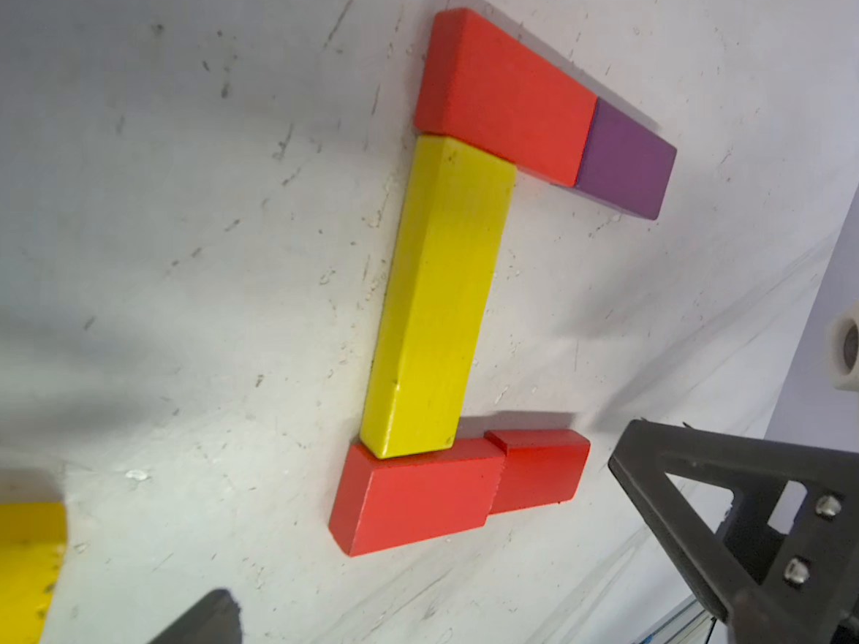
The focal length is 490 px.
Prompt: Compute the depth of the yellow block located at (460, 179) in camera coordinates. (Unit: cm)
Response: Approximately 14 centimetres.

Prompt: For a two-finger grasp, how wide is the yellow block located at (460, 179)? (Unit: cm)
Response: Approximately 3 centimetres.

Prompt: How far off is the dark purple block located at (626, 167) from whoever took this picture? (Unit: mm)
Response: Approximately 186 millimetres.

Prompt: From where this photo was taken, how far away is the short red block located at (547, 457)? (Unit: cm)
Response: Approximately 21 centimetres.

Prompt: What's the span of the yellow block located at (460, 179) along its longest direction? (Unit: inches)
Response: Approximately 3 inches.

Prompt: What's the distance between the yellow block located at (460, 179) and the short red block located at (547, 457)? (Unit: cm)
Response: Approximately 12 centimetres.

